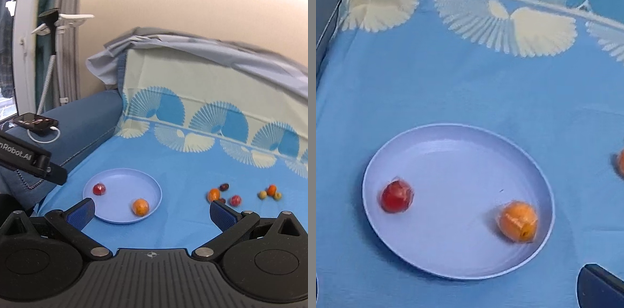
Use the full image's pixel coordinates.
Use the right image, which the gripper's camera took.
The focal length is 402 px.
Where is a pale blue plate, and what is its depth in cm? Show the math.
Location: (461, 155)
Edges: (363, 202), (553, 202)
Size in pixels = 553 - 363 = 190 px
Actual size: about 19.9 cm
Distance = focal length * actual size / size in pixels = 402 * 19.9 / 190 = 42.1 cm
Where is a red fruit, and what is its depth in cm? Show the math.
Location: (396, 196)
Edges: (383, 210), (409, 185)
Size in pixels = sqrt((409 - 383)^2 + (210 - 185)^2) = 36 px
Actual size: about 3.6 cm
Distance = focal length * actual size / size in pixels = 402 * 3.6 / 36 = 40.2 cm
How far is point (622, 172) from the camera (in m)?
0.497
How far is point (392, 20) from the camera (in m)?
0.659
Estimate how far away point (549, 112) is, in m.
0.557
